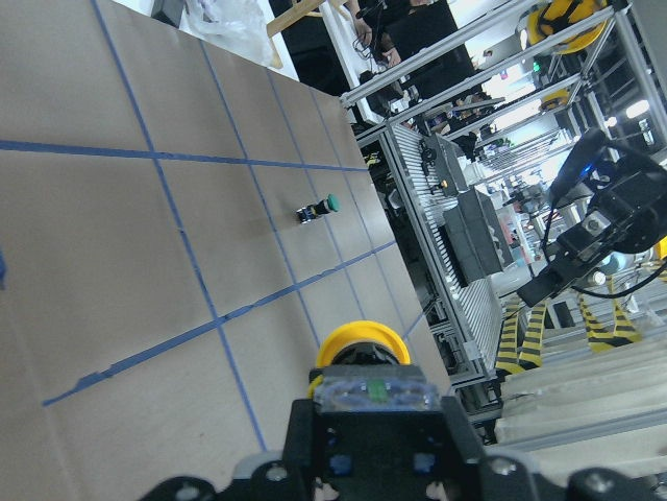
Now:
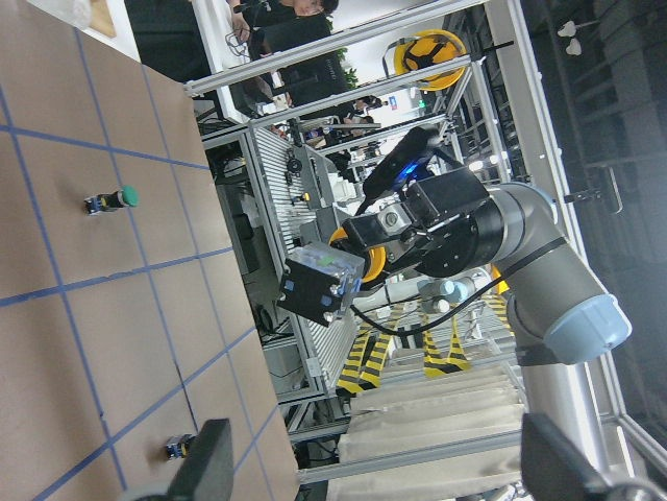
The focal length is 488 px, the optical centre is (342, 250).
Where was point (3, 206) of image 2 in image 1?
[254, 223]
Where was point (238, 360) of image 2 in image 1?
[416, 343]
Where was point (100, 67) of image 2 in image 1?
[287, 96]
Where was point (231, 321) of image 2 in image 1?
[406, 308]
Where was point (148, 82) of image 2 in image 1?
[316, 102]
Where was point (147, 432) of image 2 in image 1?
hidden
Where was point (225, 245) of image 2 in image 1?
[390, 239]
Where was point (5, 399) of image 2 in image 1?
[280, 374]
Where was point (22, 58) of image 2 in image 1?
[243, 102]
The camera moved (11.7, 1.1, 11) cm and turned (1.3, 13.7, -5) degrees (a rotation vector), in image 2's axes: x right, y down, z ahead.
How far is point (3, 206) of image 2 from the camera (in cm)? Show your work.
In image 1: (254, 223)
Lens distortion: small
Without the rotation = (254, 223) rotated by (-1.3, -13.7, 5) degrees = (128, 219)
Shift in x = 128 - 3 = 125 px
Pixels from centre = 128 - 342 = -214 px
Depth = (focal length × move right - pixels from centre × move ahead) / shift = (488 × 11.7 - (-214) × 11) / 125 = (5709.6 - (-2354)) / 125 = 8063.6 / 125 = 64.5 cm
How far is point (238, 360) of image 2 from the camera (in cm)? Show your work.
In image 1: (416, 343)
Lens distortion: small
Without the rotation = (416, 343) rotated by (-1.3, -13.7, 5) degrees = (290, 355)
Shift in x = 290 - 238 = 52 px
Pixels from centre = 290 - 342 = -52 px
Depth = (focal length × move right - pixels from centre × move ahead) / shift = (488 × 11.7 - (-52) × 11) / 52 = (5709.6 - (-572)) / 52 = 6281.6 / 52 = 120.8 cm
